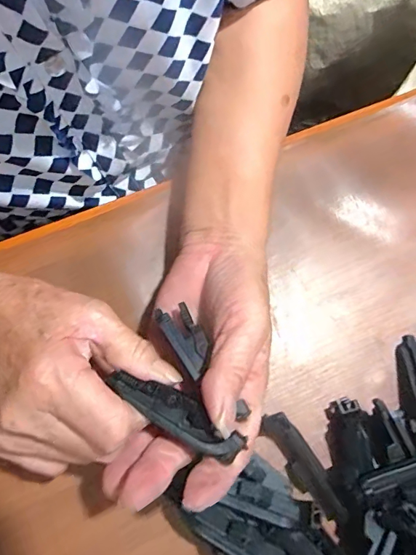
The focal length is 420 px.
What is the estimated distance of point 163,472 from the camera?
20.7 cm

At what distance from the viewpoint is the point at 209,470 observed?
21.0 cm

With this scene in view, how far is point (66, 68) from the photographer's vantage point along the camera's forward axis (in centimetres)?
22.3

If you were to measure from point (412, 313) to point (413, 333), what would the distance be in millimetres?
15

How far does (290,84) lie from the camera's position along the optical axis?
0.289 m

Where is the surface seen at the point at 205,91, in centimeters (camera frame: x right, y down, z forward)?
(-0.2, -13.6, 29.8)

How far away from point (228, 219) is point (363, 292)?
0.128m

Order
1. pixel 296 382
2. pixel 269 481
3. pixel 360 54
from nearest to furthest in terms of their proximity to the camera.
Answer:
pixel 269 481, pixel 296 382, pixel 360 54

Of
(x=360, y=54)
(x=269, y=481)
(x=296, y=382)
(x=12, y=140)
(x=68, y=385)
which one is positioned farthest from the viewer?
(x=360, y=54)

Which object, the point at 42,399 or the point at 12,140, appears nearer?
the point at 42,399

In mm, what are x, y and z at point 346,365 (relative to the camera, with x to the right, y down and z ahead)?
(99, 62, 317)

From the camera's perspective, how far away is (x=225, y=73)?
0.287m

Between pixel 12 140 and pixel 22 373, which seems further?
pixel 12 140

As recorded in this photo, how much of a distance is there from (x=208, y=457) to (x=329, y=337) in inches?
5.69

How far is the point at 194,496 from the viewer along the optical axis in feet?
0.653

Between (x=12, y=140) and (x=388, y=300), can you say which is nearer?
(x=12, y=140)

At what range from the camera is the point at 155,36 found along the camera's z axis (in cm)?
23.7

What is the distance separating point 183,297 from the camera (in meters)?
0.259

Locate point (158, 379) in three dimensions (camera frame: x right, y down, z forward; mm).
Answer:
(-26, 52, 220)

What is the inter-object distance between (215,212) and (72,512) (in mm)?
212

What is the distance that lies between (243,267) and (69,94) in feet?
0.487

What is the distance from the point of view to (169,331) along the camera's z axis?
24.1 centimetres

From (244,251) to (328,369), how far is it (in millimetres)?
116
